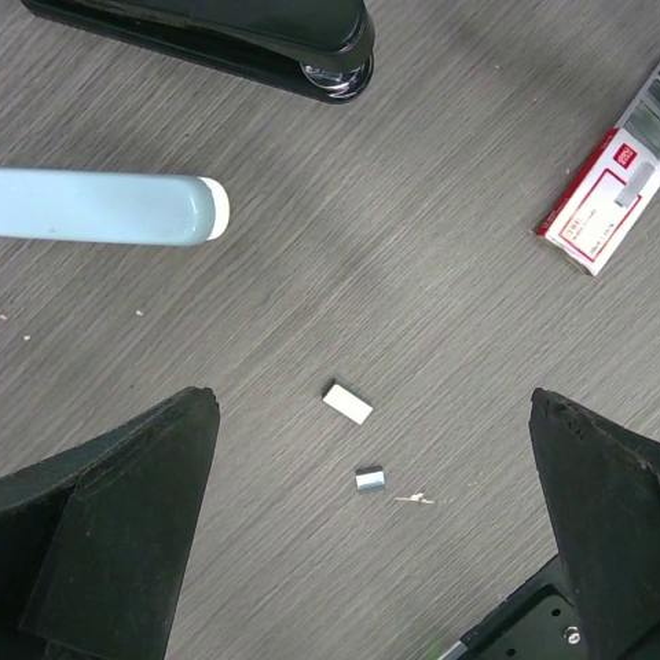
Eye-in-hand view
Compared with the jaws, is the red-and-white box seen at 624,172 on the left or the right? Right
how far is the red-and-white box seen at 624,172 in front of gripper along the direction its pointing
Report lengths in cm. 16.1 centimeters
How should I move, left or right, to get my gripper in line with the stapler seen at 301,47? Left
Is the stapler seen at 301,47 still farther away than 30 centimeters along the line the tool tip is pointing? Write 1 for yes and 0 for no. 0
